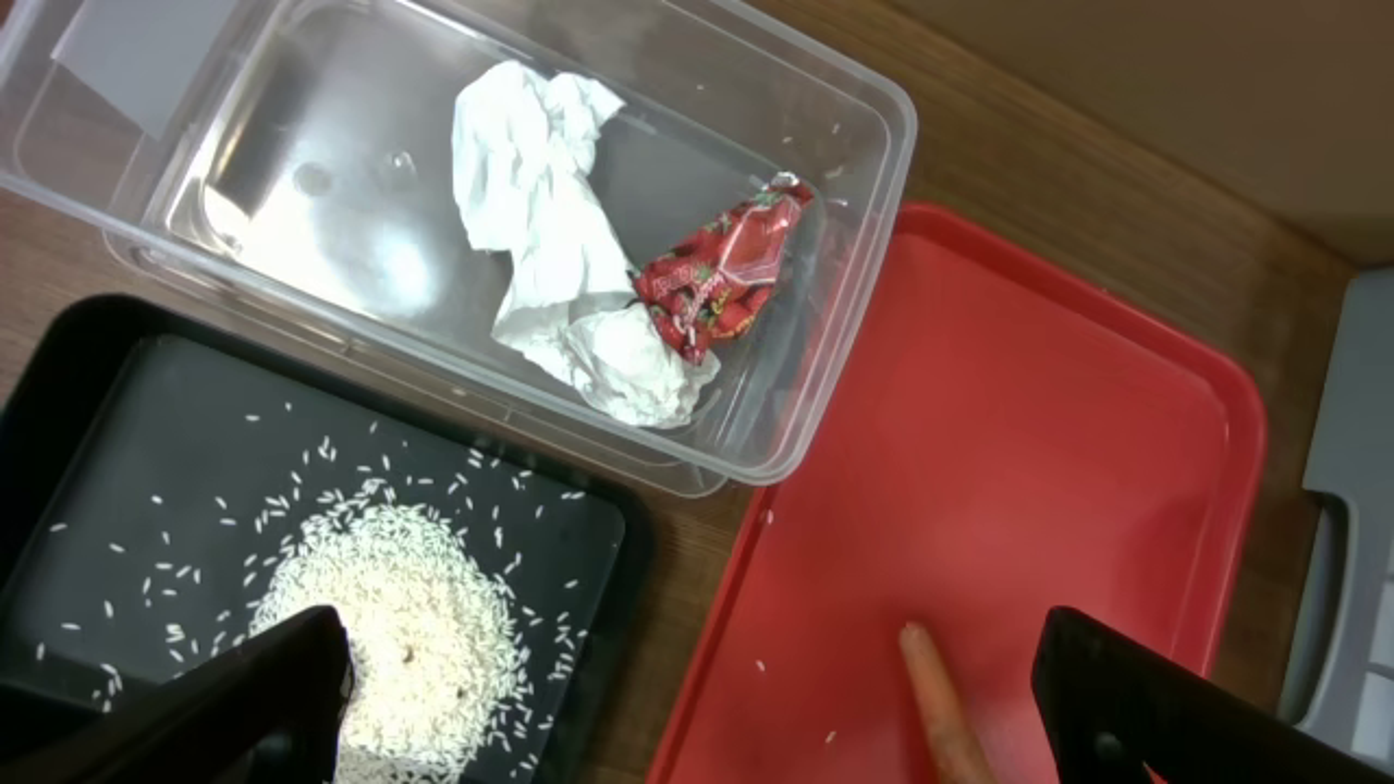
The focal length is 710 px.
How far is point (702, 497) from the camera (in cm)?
37.5
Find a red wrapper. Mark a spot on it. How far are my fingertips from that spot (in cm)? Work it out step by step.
Where the fingertips would meet: at (691, 643), depth ≈ 9.5 cm
Red wrapper: at (704, 286), depth ≈ 35.4 cm
Forward = object depth − fingertip depth = 35.4 − 9.5 = 25.9 cm
Right of the fingertips ≈ 0.4 cm
Down from the fingertips ≈ -8.7 cm
Total distance = √(forward² + right² + down²) = √(25.9² + 0.4² + (-8.7)²) = 27.3 cm
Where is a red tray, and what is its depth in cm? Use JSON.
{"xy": [1024, 480], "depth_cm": 41.5}
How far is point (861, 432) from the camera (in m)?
0.40
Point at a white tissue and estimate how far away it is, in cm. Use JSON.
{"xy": [530, 120], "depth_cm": 33.4}
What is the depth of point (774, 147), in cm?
38.5
